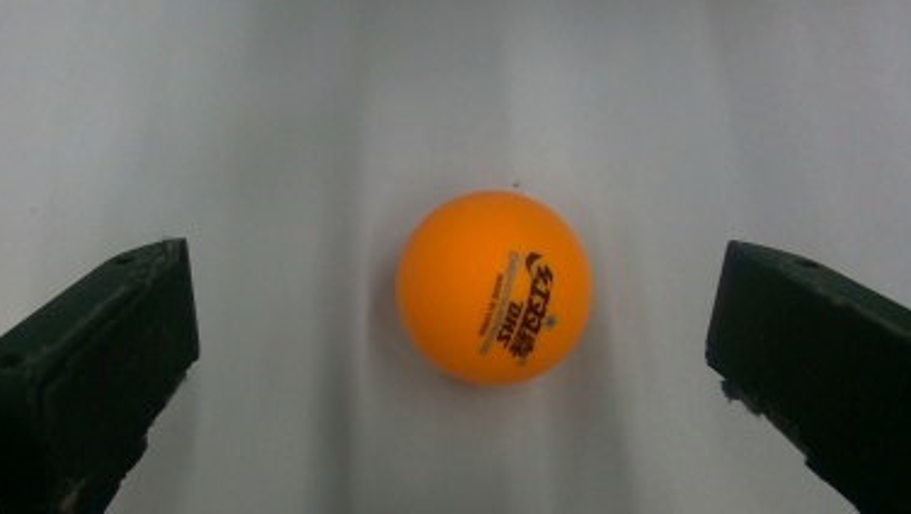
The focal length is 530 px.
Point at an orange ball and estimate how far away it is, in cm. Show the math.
Location: (495, 289)
Endpoints: (396, 287), (589, 287)
Apparent size = 589 - 396 = 193 px
Actual size ≈ 3.7 cm
Distance = focal length * actual size / apparent size = 530 * 3.7 / 193 = 10.2 cm
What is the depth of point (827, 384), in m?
0.071
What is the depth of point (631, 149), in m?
0.139
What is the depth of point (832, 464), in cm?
7.1
